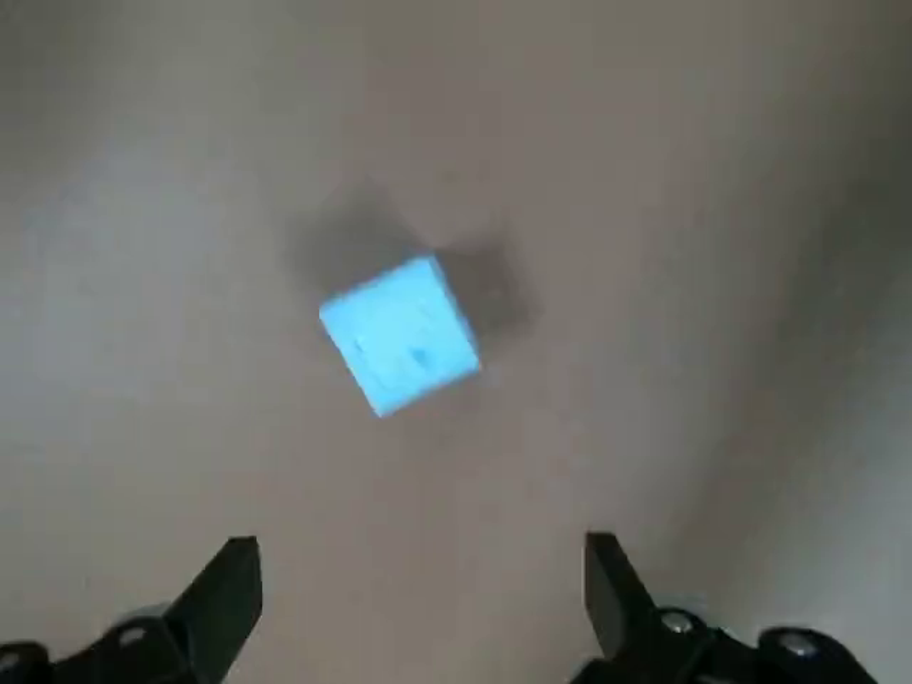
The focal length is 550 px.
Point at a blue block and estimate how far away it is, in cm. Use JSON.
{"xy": [401, 334], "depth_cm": 27.0}
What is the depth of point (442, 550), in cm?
36.1
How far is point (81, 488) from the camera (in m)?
0.349
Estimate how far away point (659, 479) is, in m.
0.350
